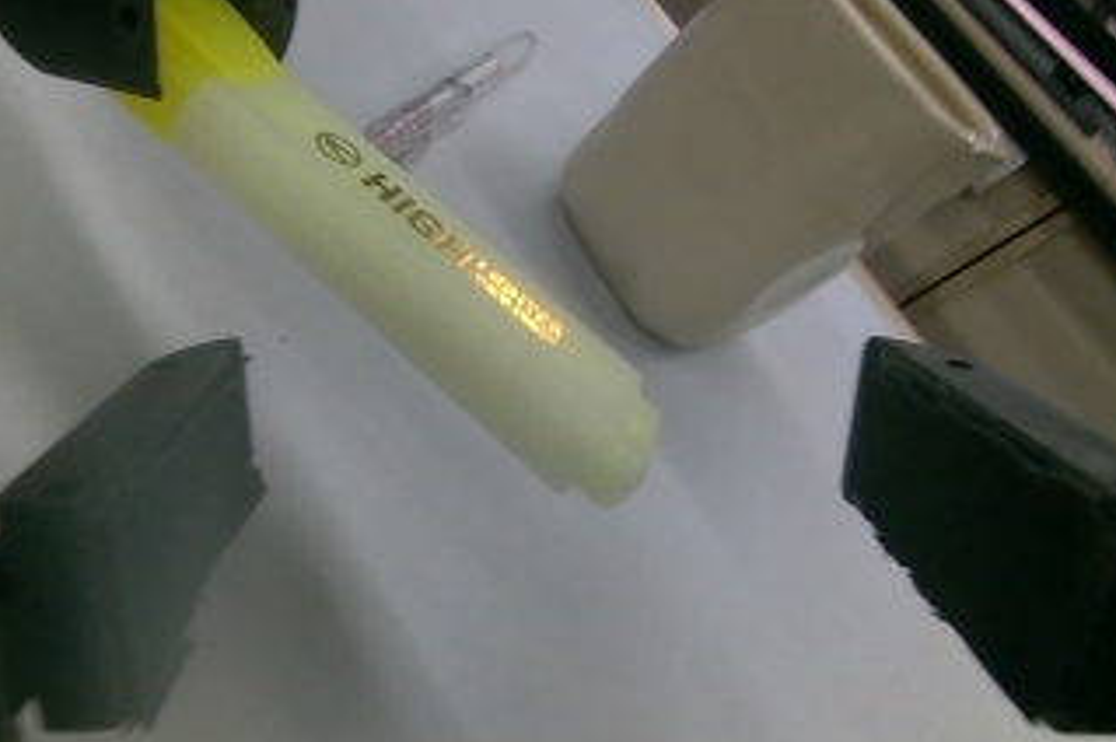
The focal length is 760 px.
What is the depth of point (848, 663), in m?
0.22
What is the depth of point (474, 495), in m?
0.18
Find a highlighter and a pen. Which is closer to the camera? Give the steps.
Highlighter: at (516, 358), depth ≈ 10.3 cm
Pen: at (404, 131), depth ≈ 22.6 cm
Comparison: 10.3 < 22.6
Closer to the camera: highlighter
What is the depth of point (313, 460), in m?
0.16
